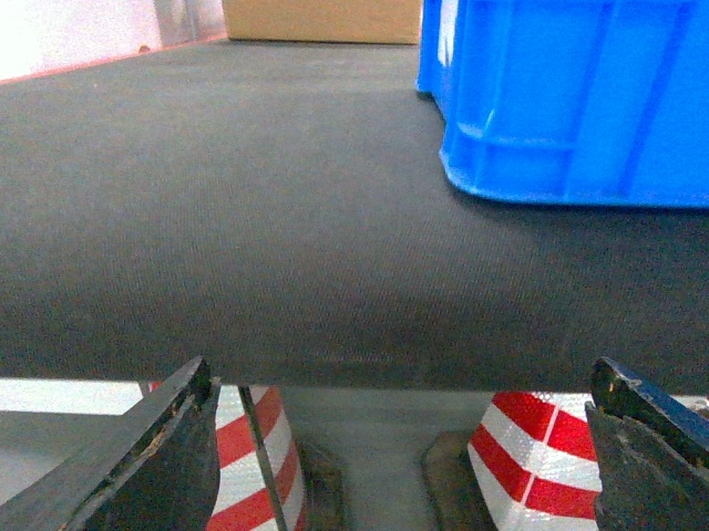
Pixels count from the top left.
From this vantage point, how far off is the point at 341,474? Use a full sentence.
The depth of the point at 341,474 is 901mm.
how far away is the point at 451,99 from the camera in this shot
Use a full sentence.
The scene depth at the point at 451,99 is 227mm.
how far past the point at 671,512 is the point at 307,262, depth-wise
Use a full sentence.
The extra depth of the point at 307,262 over the point at 671,512 is 124mm.
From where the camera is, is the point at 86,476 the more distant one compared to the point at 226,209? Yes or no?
no
